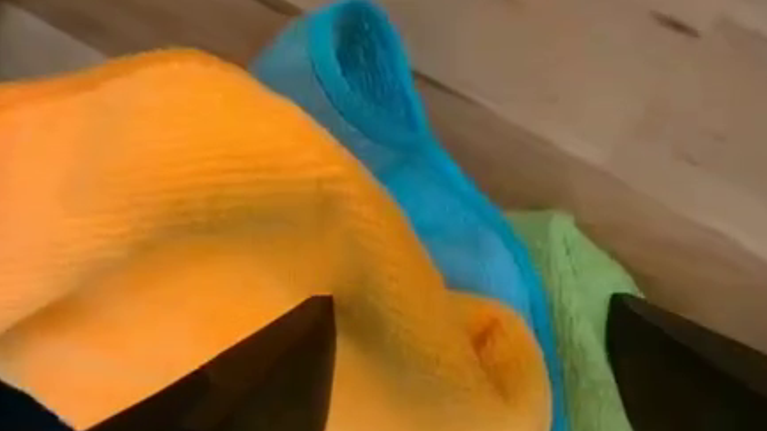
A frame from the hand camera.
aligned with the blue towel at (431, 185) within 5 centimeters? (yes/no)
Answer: yes
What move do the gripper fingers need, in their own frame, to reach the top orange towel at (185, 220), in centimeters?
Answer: left 5.1 centimeters; up 2.2 centimeters; back 0.6 centimeters
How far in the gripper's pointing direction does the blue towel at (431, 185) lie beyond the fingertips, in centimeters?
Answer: ~3.2 centimeters
